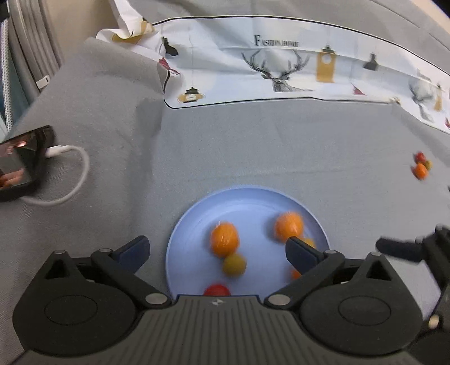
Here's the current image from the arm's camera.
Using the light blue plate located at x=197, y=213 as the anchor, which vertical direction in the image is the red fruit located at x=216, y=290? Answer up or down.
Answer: down
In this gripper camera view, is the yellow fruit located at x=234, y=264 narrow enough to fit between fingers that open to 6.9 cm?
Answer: yep
